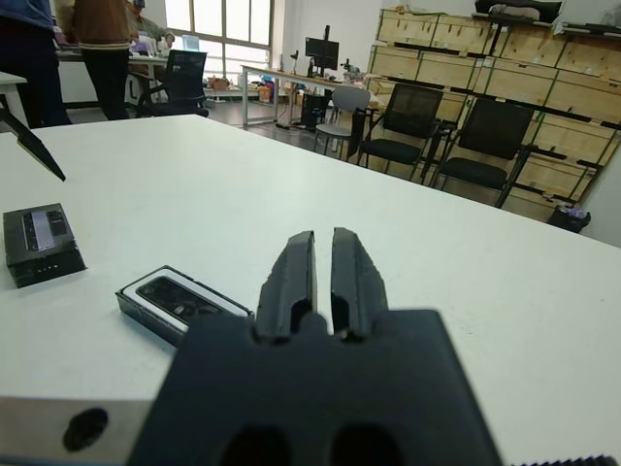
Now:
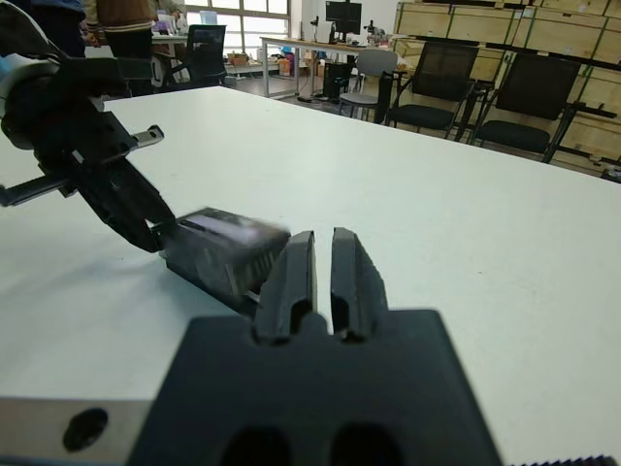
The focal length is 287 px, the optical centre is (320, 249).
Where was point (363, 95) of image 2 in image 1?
[338, 127]
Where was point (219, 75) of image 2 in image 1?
[198, 98]
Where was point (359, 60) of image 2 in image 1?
[335, 95]
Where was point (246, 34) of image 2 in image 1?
[228, 60]
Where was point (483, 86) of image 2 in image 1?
[447, 127]
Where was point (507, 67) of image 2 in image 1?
[469, 110]
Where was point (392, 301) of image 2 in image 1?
hidden
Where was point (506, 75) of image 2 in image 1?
[467, 117]
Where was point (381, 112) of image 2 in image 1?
[354, 144]
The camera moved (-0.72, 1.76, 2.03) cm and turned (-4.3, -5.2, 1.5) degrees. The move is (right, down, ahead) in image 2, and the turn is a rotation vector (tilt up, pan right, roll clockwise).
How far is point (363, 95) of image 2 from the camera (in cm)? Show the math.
Match in image 1: (338, 127)
Lens distortion: small
With the camera's turn undone = (338, 127) rotated by (4.3, 5.2, -1.5) degrees = (362, 99)
Disparity in y = 99 − 95 = 4 px, too small to triangulate
Depth by eye ≈ 225.6 cm
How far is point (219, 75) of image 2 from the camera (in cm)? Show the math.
Match in image 1: (198, 98)
Lens distortion: small
With the camera's turn undone = (198, 98) rotated by (4.3, 5.2, -1.5) degrees = (219, 78)
Disparity in y = 78 − 75 = 3 px, too small to triangulate
Depth by eye ≈ 231.0 cm
